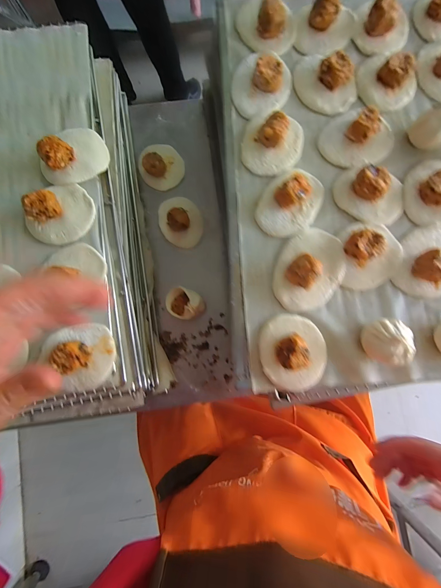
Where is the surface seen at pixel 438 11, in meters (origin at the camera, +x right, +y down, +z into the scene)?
(0.330, -0.427, 0.361)

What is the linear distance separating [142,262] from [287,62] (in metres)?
0.39

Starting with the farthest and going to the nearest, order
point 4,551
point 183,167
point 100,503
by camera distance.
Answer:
point 100,503, point 4,551, point 183,167

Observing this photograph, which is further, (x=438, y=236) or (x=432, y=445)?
(x=438, y=236)

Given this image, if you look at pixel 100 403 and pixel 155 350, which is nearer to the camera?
pixel 100 403

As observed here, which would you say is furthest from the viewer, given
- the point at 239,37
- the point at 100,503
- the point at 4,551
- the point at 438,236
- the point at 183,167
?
the point at 100,503

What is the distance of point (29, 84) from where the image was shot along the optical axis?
0.38 metres

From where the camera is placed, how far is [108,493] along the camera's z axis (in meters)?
1.30

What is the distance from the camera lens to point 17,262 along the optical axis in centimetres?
34.9

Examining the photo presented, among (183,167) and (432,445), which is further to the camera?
(183,167)

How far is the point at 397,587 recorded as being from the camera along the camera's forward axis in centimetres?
17.8

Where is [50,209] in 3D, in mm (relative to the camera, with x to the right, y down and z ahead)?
(-234, -117, 330)

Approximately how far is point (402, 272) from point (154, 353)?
1.273 ft

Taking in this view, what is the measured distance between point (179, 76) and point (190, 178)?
100.4 centimetres

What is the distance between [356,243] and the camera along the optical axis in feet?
0.97

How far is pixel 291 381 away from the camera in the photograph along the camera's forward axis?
29.8cm

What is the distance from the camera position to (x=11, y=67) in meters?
0.39

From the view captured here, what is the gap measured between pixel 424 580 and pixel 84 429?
1547mm

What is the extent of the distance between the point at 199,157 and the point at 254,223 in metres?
0.27

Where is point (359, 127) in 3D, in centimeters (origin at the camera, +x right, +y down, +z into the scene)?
(19.0, -22.8, 32.8)

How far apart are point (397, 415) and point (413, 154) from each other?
1267 millimetres

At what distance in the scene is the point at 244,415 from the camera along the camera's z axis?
47.4 cm

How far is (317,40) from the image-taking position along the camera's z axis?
36.6cm
